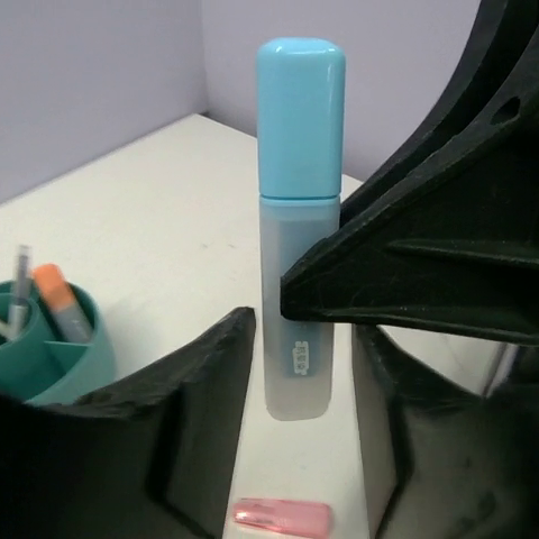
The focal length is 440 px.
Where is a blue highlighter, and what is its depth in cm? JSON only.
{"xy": [301, 70], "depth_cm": 11.0}
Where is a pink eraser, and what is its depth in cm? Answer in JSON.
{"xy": [301, 519], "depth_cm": 37.1}
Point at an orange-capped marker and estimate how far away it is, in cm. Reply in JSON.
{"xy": [56, 294], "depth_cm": 40.9}
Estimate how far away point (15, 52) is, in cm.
58.1
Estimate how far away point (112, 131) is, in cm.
76.4
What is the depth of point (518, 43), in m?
0.13
